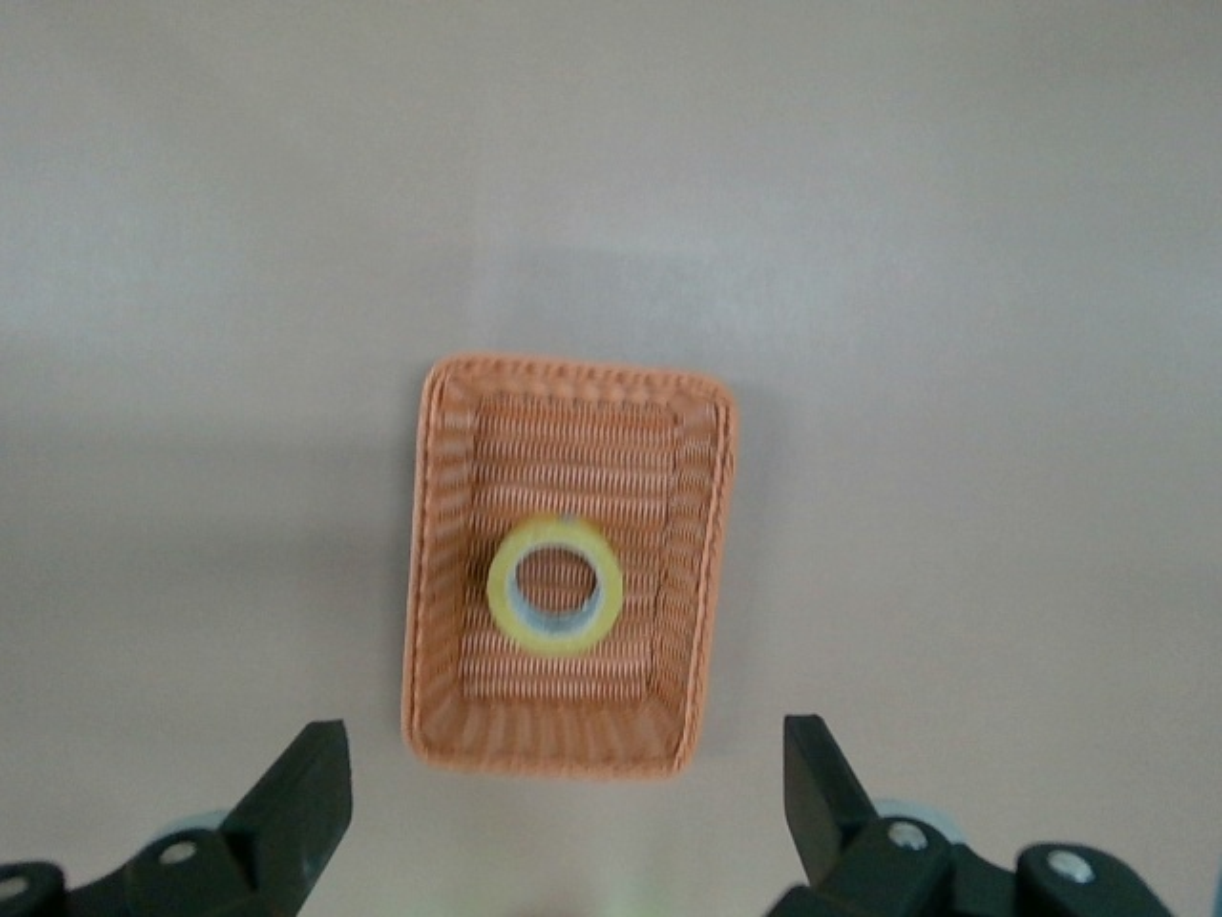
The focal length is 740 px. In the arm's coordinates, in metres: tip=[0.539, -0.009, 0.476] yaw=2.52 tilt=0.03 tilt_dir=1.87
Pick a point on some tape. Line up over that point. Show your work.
Tape: at (541, 631)
Going straight down, the gripper lands at: (585, 458)
Gap right in the image ≈ -0.038 m
Gap up in the image ≈ -0.136 m
Image right, in the arm's axes = (cos(yaw), sin(yaw)) = (cos(2.52), sin(2.52)) = (-0.813, 0.582)
Image up, in the arm's axes = (-sin(yaw), cos(yaw)) = (-0.582, -0.813)
Move = gap right × image right + gap up × image up = -0.038 × (-0.813, 0.582) + (-0.136) × (-0.582, -0.813) = (0.110, 0.088) m
Goal = tip + move = (0.539, -0.009) + (0.110, 0.088) = (0.649, 0.079) m
Distance to move = √(0.110² + 0.088²) = 0.141 m
Already lined up (within 0.02 m)? 0.141 ≥ 0.02, so no
